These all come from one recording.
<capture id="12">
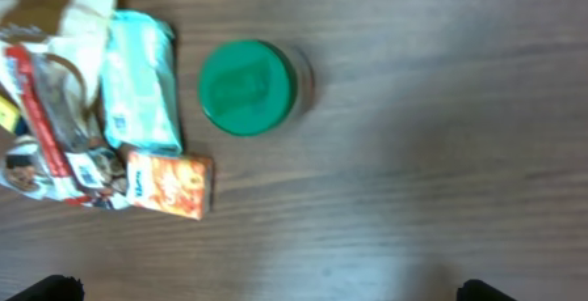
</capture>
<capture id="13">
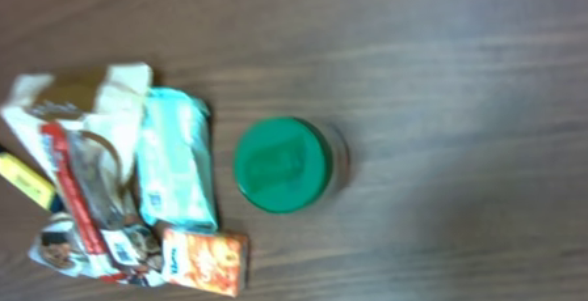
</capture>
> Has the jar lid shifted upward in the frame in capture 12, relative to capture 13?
yes
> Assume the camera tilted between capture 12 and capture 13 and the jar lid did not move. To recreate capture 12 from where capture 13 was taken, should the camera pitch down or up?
down
